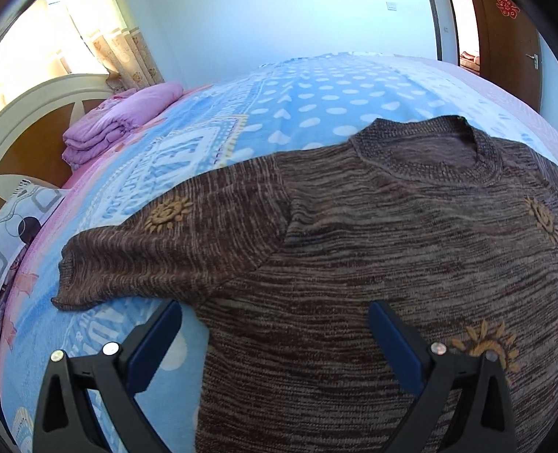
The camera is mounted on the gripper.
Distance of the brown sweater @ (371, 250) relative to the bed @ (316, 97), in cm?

about 34.3 cm

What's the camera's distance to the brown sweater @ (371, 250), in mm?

about 131 mm

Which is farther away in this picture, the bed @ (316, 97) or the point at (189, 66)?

the point at (189, 66)

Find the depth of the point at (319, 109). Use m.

about 0.313 m

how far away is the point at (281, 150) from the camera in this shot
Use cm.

about 24.7 cm

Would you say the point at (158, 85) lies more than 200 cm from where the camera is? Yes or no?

no

